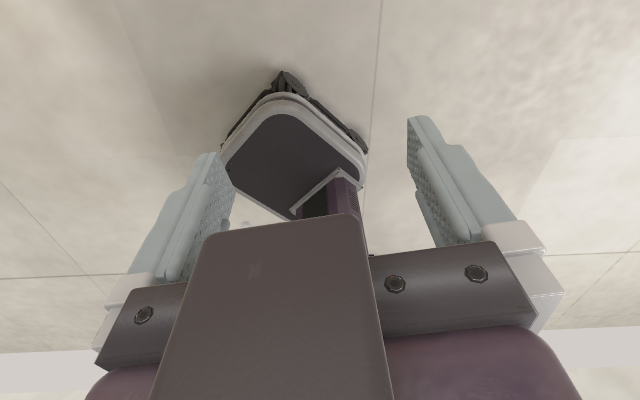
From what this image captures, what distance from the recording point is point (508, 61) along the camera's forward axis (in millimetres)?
1036

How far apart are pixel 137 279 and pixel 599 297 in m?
2.952

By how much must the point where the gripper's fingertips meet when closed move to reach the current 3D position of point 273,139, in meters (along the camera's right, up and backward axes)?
(-0.142, 0.166, -0.776)

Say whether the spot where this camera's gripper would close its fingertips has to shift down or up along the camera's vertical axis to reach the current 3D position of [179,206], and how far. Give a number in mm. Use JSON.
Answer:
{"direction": "down", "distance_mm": 25}

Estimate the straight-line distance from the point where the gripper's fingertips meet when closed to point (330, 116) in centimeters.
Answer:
93.1

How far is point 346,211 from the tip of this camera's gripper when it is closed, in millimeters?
738

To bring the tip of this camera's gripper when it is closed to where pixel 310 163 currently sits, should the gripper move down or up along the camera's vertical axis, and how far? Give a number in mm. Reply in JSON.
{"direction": "up", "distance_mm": 99}

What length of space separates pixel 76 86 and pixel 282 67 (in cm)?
72.5

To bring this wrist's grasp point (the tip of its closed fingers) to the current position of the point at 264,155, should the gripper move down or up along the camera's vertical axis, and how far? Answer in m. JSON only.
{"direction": "up", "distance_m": 0.122}

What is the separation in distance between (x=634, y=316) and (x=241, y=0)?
3.393 meters

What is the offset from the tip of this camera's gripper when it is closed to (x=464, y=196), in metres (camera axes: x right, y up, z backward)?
(0.050, -0.021, 0.060)

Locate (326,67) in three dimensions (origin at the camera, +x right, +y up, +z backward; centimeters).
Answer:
(2.2, 45.6, -103.2)

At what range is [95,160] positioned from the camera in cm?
125.1

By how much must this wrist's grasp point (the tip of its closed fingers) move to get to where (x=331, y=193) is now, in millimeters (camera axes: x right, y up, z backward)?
(40, -1, -817)

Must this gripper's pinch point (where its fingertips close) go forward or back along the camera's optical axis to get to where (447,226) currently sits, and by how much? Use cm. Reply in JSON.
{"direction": "back", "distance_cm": 5.0}

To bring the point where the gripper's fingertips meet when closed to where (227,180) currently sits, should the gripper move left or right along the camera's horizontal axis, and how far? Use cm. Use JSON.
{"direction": "left", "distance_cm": 4.6}

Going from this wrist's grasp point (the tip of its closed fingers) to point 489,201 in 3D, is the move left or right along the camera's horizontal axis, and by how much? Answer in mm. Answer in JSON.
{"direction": "right", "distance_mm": 56}

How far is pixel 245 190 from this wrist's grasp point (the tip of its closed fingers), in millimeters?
945

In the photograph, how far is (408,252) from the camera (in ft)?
0.242

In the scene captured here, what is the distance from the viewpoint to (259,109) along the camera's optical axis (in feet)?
2.907
